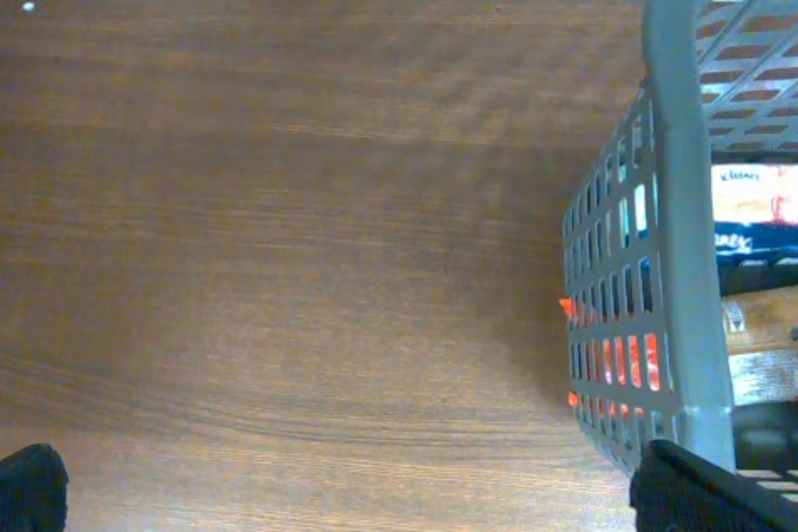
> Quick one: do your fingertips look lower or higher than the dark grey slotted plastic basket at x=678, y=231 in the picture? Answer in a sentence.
The fingertips are lower in the picture.
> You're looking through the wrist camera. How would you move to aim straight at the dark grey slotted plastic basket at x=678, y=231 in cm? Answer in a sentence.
Move 10.8 cm to the right and 0.5 cm up to align with the dark grey slotted plastic basket at x=678, y=231.
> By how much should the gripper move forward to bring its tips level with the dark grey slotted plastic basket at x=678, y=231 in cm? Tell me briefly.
Approximately 10.7 cm.
